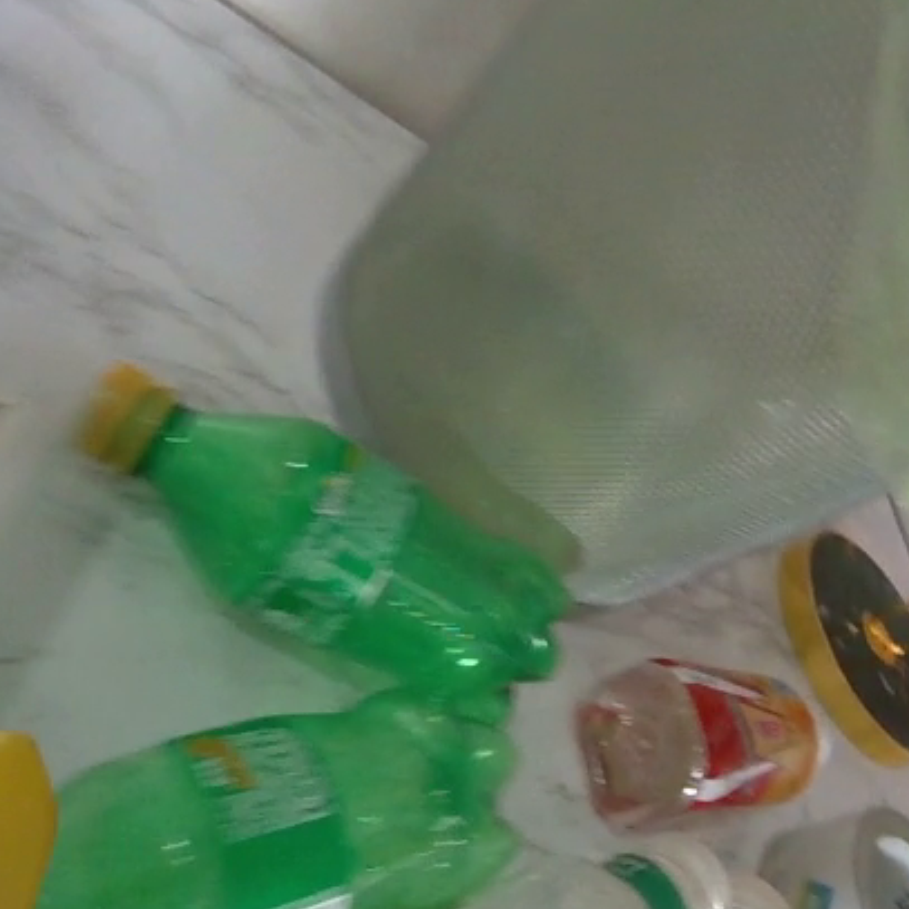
### Turning the camera which way, right or left, would fail to move the red-yellow labelled bottle at 695,740 toward the centre of the frame? Return JSON.
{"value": "left"}

### Moving sideways at a steady speed, the bin at 773,271 would exit the picture slowest by heading which way, left or right? Return JSON.
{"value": "left"}

